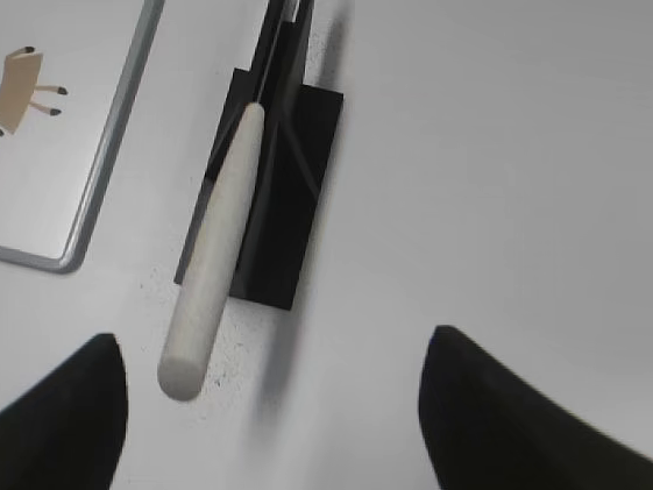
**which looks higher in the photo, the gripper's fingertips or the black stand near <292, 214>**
the black stand near <292, 214>

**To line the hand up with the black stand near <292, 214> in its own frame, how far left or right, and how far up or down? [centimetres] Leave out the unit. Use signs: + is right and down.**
(+1.5, +5.8)

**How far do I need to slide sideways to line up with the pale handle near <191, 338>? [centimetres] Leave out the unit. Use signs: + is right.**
-3.2

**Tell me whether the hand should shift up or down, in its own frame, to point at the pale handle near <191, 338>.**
down

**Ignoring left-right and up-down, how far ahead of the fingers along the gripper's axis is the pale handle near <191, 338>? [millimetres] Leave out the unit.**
89

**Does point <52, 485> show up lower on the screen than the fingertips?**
yes

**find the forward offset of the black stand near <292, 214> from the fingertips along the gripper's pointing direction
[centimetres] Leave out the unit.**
25.9

